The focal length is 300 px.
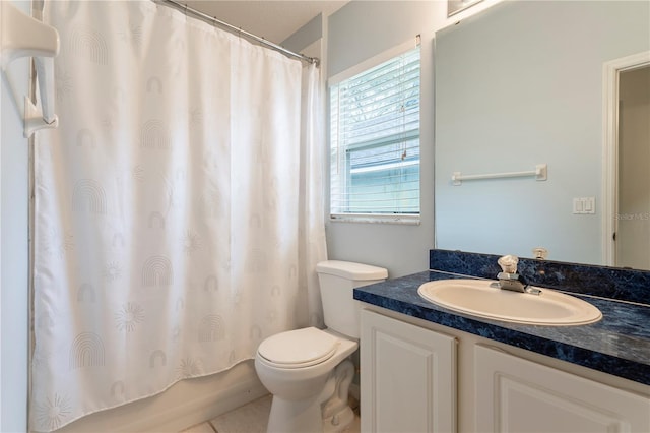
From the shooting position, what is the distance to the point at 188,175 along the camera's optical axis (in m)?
1.52

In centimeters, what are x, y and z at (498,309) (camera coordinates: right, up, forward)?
(64, -34, 112)

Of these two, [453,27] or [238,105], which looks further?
[238,105]

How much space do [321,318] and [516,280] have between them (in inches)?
47.6

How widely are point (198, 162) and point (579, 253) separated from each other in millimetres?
1674

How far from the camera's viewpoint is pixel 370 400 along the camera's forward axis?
1.09 metres

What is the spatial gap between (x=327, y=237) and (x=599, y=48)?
1.54m

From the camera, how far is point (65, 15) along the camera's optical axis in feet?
3.90

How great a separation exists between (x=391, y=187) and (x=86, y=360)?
1.63 m

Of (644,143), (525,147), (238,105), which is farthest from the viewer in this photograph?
(238,105)

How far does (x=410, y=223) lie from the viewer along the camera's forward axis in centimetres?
156

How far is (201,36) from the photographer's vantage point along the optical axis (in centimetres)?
153

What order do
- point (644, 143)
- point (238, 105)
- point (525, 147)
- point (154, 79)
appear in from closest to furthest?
1. point (644, 143)
2. point (525, 147)
3. point (154, 79)
4. point (238, 105)

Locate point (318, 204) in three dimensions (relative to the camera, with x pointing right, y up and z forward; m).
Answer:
(-0.04, 0.08, 1.97)

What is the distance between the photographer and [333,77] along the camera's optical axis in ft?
6.45

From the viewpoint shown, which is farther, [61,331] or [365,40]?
[365,40]

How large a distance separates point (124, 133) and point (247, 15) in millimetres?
1211

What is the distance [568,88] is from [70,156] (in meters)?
1.93

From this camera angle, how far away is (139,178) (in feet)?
4.51

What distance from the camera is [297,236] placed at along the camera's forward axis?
192cm

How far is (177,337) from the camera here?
1.48m

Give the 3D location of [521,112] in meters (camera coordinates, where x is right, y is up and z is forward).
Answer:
(0.78, 0.42, 1.20)

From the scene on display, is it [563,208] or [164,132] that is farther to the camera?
[164,132]
